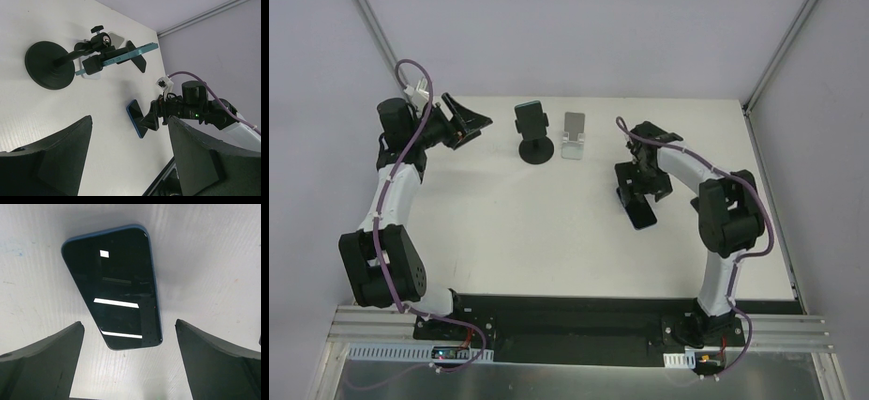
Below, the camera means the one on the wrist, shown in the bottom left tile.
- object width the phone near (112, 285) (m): 0.072
